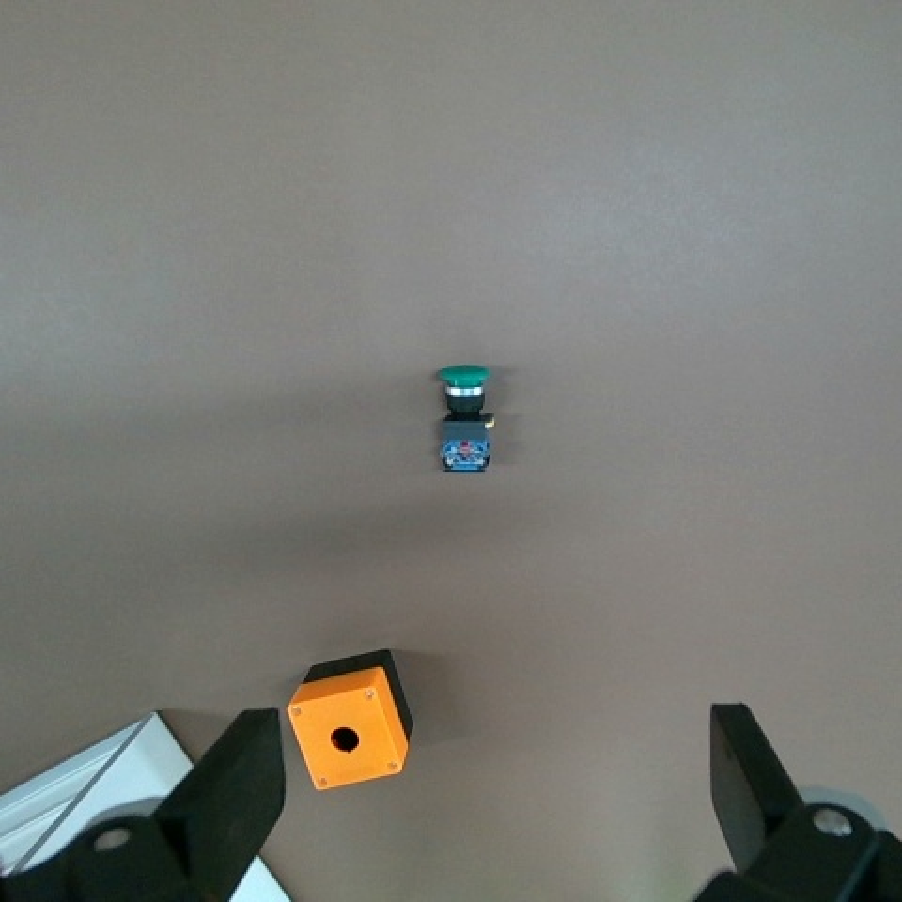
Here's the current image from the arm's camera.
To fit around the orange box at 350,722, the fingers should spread 84 mm.
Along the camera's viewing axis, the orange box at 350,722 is 565 mm out.
